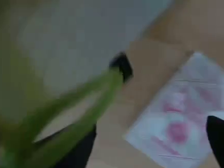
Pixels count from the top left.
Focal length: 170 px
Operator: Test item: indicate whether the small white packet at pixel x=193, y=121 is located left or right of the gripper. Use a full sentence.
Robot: The lateral correction needed for the small white packet at pixel x=193, y=121 is to the right.
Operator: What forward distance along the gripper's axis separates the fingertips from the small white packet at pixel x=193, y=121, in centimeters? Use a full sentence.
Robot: Counting only the direction the gripper points, the small white packet at pixel x=193, y=121 is ahead of the jaw tips by 4.0 centimeters.
